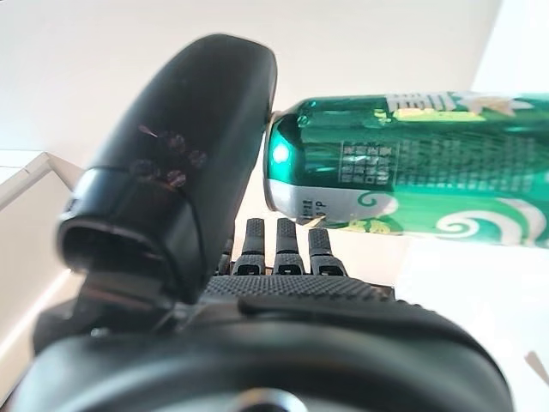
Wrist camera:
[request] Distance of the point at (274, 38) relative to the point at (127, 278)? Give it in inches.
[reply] Estimated: 12.5 in.
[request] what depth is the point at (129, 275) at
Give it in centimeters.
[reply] Close to 5.5 cm.
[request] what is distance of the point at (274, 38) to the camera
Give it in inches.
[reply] It's about 11.5 in away.
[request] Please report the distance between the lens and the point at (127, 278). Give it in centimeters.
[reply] I'd say 5.4 cm.
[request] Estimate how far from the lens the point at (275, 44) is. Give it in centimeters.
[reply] I'd say 29.6 cm.
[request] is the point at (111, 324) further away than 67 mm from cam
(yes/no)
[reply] No
